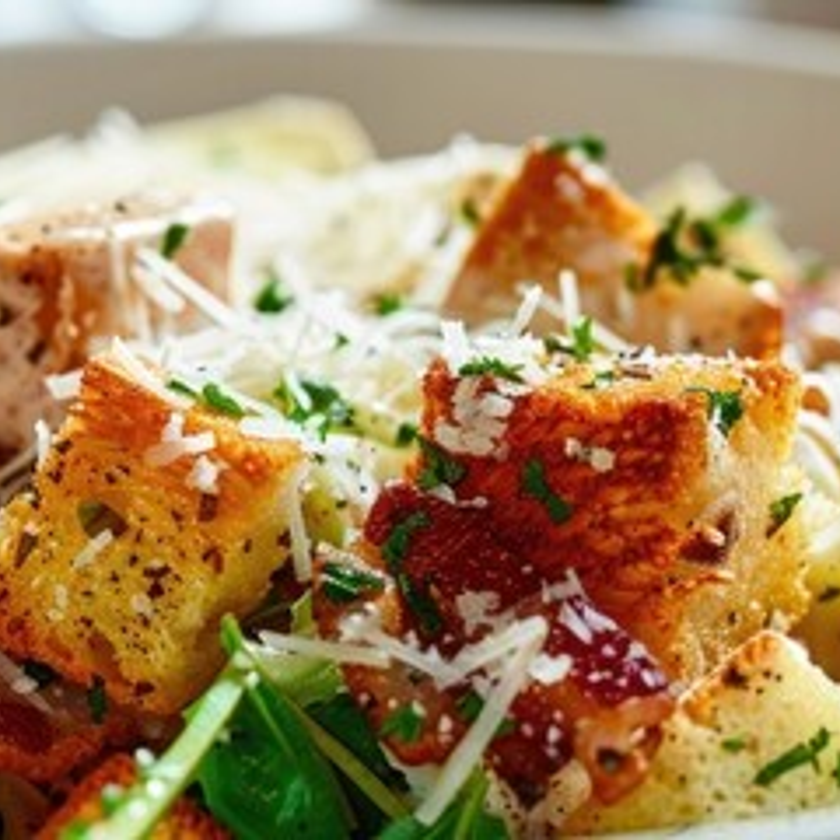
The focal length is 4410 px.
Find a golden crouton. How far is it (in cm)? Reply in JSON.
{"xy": [638, 488], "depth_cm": 37.3}
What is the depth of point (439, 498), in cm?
37.7
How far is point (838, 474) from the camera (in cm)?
43.0
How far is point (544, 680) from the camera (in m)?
0.362
